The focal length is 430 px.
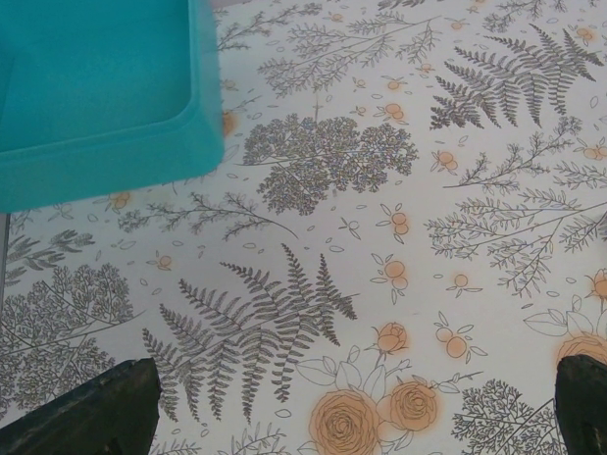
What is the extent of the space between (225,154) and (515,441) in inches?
10.60

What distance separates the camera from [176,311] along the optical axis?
282 mm

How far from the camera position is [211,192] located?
317 millimetres

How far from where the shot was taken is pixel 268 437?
0.791 feet

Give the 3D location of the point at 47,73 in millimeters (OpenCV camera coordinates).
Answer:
(-224, -136, 395)

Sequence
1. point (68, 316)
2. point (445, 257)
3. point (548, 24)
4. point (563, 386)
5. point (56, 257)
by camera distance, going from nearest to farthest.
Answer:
point (563, 386)
point (445, 257)
point (68, 316)
point (56, 257)
point (548, 24)

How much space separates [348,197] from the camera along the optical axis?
299 millimetres

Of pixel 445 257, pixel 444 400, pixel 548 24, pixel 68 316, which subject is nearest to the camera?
pixel 444 400

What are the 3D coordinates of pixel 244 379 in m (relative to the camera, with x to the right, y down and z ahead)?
(-0.034, 0.091, 0.256)

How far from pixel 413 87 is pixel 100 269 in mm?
268

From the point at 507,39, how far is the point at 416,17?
0.267 feet

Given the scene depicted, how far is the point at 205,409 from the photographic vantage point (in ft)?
0.830

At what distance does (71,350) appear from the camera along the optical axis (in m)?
0.281

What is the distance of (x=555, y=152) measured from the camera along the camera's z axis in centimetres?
29.0

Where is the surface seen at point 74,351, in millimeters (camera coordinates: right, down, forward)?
(-143, 78, 281)

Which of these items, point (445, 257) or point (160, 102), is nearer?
point (445, 257)

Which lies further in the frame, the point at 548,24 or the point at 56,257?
the point at 548,24

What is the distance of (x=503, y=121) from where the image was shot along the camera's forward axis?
30.8cm

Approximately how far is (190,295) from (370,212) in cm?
13.1

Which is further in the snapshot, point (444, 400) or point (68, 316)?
point (68, 316)

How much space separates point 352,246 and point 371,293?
35mm

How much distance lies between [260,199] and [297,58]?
0.138 meters

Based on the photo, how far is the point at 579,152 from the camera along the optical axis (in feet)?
0.941
